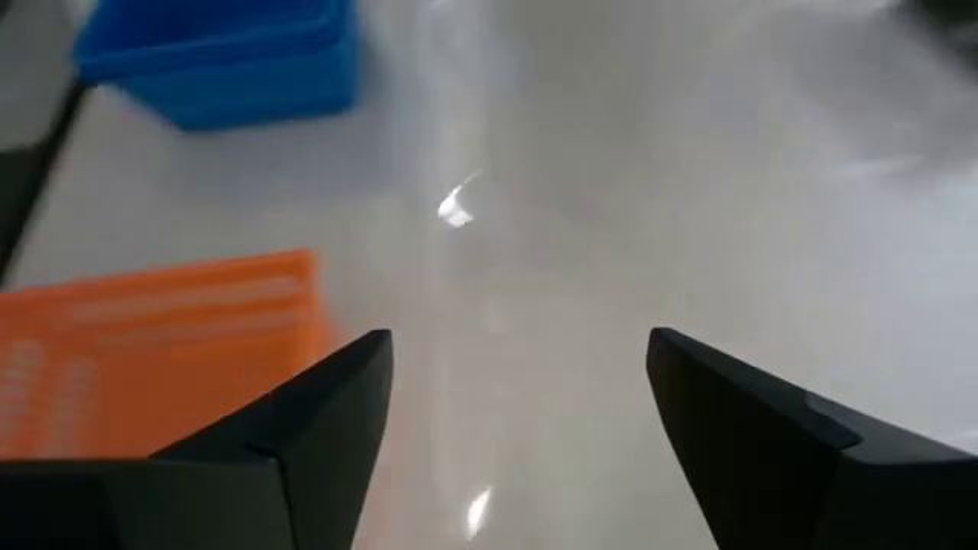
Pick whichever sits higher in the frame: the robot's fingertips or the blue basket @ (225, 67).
the blue basket @ (225, 67)
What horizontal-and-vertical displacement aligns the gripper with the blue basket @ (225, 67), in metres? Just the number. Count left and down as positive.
(0.166, -0.069)
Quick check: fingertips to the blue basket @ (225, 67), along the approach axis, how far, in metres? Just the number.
0.219
